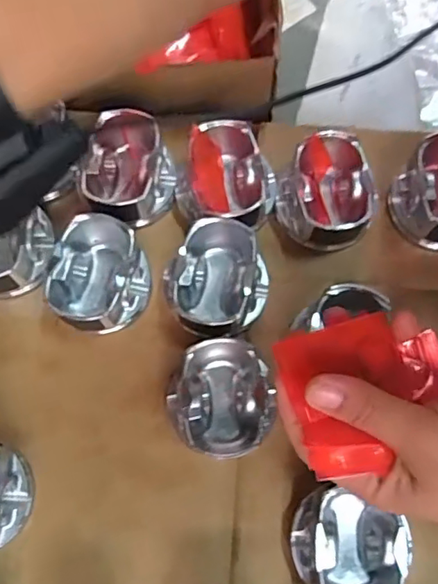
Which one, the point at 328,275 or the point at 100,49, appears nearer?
the point at 100,49

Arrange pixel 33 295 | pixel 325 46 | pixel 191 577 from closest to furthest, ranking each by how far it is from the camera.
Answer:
pixel 191 577 → pixel 33 295 → pixel 325 46

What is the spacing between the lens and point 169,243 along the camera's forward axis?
0.398 metres

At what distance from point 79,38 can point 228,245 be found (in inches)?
6.61

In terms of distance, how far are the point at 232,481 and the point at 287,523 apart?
0.043 metres

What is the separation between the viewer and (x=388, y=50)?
0.521m

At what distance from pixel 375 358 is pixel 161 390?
15.1 centimetres

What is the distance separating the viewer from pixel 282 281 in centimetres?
39.0

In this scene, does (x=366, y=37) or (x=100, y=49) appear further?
(x=366, y=37)

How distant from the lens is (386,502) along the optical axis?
250 mm

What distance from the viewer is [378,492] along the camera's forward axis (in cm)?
25.0

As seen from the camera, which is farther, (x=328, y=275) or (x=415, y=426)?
(x=328, y=275)

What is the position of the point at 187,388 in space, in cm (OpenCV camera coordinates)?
(-1.9, 6.1, 32.9)

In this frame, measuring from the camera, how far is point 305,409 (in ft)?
0.834

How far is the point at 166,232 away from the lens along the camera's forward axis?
39.9 cm

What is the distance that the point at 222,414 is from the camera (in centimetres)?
34.9

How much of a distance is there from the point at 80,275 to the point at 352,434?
211mm

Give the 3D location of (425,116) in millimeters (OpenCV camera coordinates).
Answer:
(183, -152, 491)

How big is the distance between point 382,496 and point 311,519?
3.11 inches

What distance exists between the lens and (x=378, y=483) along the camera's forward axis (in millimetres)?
249

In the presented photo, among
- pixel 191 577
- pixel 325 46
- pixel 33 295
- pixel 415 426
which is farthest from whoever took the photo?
pixel 325 46

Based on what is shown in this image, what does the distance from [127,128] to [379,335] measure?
250mm

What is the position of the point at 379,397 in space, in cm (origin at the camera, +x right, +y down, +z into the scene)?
(7.2, 4.9, 24.1)
